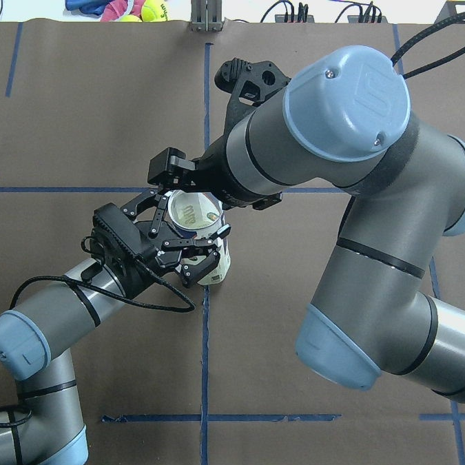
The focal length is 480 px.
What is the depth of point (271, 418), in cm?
75.8
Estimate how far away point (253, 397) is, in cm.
76.7
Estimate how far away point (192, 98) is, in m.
0.97
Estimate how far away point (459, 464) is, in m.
0.73
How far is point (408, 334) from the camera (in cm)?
38.1
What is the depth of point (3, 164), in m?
0.91
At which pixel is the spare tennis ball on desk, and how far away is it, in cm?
(152, 10), 111.4 cm
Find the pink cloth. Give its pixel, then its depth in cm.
(114, 10), 116.1 cm
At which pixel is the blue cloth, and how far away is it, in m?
(97, 7), 1.170 m
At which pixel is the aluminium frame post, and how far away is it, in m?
(206, 15), 0.992 m
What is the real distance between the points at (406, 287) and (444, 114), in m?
0.72
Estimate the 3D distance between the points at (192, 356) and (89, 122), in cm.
49.7
